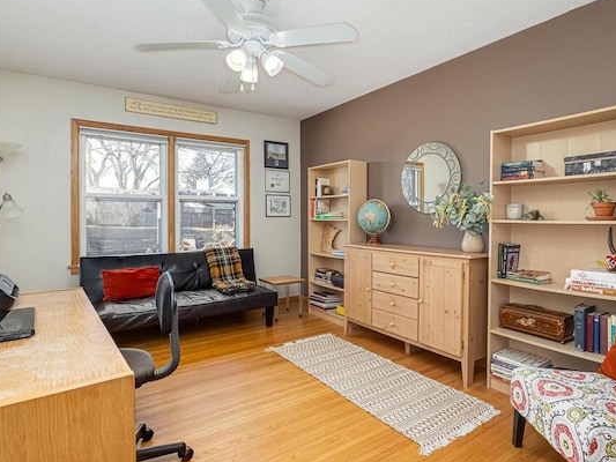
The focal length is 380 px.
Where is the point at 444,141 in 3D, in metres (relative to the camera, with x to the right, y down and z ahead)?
(1.22, -0.80, 3.29)

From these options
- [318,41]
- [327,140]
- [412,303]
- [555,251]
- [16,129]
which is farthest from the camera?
[327,140]

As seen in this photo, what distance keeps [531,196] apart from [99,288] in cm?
390

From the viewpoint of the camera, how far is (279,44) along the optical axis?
2071 mm

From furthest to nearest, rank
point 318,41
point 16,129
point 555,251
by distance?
point 16,129
point 555,251
point 318,41

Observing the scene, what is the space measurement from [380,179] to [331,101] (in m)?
1.17

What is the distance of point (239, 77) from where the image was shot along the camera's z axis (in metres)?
2.41

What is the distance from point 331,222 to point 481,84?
7.49 ft

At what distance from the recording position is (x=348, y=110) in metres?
4.40

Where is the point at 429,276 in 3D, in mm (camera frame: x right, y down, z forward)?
(953, 356, 2909)

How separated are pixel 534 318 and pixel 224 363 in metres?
2.34

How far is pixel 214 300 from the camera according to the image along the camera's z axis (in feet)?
12.5

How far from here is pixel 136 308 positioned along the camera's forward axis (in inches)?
137

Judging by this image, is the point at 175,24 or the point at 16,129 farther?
the point at 16,129

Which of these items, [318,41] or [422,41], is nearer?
[318,41]

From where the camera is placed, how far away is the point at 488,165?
295 centimetres

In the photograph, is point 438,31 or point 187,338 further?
point 187,338

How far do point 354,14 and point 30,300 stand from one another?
2597 mm

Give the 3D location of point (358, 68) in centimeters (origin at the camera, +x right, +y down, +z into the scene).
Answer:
(47, -148, 337)

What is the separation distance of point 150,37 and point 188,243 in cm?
237

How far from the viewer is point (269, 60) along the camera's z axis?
7.05 ft

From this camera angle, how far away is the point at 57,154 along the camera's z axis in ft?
12.5

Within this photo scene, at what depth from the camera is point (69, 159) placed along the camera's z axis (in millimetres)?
3872
